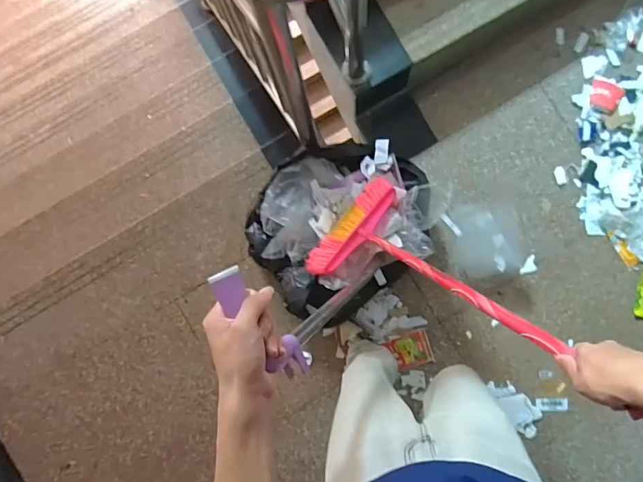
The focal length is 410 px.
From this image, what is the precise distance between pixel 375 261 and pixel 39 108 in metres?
2.117

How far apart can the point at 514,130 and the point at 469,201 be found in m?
0.298

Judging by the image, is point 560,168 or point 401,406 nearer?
point 401,406

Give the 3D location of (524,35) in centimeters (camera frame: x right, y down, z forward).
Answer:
(68.1, -67.7, 138.3)

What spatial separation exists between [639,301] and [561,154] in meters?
0.565

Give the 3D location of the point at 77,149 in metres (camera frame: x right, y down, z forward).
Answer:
(-1.001, -0.367, 1.865)

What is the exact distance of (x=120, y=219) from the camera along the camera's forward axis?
1691mm

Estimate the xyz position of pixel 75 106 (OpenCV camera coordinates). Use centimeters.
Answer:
(-119.0, -64.1, 222.0)

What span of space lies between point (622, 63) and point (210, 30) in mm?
1702

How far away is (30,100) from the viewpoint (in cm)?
241.5

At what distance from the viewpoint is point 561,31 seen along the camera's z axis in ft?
4.603

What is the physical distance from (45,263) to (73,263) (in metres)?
0.285

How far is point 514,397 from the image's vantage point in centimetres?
126.5

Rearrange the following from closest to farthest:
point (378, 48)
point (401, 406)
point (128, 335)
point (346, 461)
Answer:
point (346, 461), point (401, 406), point (378, 48), point (128, 335)

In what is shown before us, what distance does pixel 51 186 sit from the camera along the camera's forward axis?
209.9 centimetres

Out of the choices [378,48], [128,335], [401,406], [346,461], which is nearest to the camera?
[346,461]

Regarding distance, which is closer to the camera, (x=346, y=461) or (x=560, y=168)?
(x=346, y=461)

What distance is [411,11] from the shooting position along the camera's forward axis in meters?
1.336

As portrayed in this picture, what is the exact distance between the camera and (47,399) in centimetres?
145.5

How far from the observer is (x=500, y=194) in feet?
4.451

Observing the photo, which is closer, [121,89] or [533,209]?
[533,209]

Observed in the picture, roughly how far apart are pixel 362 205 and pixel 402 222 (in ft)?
0.384

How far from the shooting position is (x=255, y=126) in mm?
1636
